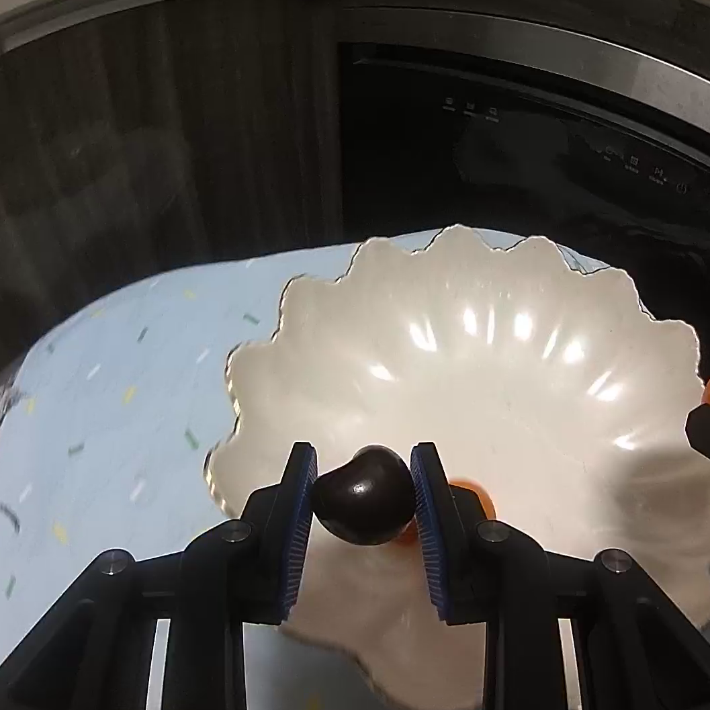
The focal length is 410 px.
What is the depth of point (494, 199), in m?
0.454
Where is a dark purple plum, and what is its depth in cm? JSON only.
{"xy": [361, 505], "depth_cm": 10.1}
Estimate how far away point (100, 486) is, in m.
0.213
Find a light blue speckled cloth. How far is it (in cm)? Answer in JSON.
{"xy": [112, 404], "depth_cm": 25.8}
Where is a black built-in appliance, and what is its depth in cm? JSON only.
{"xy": [569, 148], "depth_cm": 34.8}
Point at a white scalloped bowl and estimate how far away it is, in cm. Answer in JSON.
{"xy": [503, 362], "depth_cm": 26.9}
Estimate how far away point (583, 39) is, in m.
0.259
